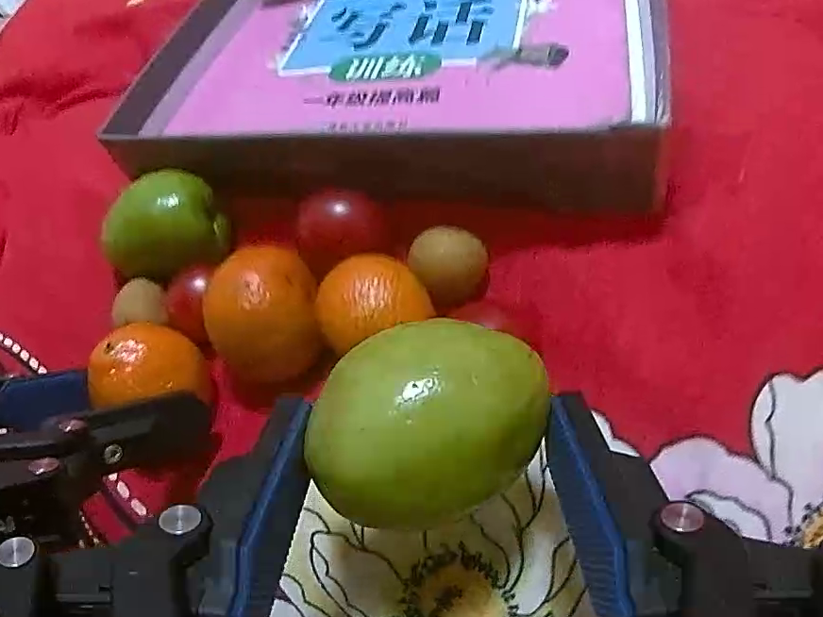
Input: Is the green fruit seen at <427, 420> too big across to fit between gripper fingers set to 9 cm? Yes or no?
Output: No
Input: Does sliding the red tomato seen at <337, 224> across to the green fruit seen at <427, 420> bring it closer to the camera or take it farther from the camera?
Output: Closer
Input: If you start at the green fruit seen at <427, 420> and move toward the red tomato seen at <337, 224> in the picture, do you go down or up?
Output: Up
